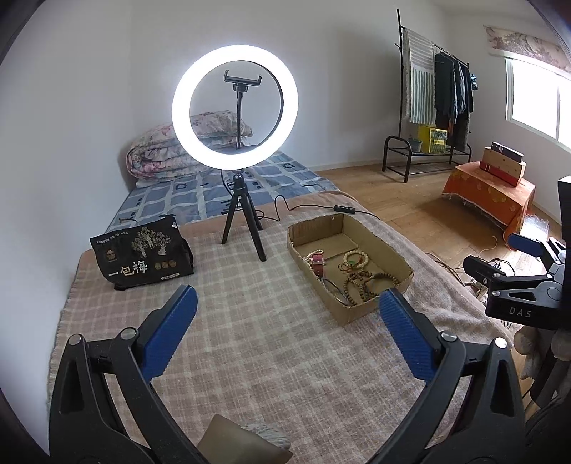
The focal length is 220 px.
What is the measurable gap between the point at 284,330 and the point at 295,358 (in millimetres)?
58

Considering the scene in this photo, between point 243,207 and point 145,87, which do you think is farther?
point 145,87

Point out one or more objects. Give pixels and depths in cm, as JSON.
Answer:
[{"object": "blanket", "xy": [250, 339], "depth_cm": 33.4}]

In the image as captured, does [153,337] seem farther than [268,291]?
No

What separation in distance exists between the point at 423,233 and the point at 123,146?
1833 mm

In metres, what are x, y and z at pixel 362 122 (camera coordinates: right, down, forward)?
(0.747, -1.002, 1.910)

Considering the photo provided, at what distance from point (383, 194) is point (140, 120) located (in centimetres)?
191.3

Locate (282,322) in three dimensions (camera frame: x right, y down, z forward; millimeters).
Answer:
(-6, 172, 363)

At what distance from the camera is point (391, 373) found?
0.26 m

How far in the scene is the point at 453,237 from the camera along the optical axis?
104.5 cm

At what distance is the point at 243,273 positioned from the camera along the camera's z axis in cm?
47.4

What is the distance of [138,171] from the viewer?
98.5 centimetres

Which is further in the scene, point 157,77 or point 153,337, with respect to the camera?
point 157,77

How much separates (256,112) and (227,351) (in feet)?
5.50

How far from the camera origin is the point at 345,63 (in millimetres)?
1545

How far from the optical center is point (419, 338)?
69 millimetres

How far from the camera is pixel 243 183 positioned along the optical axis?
480mm

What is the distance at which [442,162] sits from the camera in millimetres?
2356
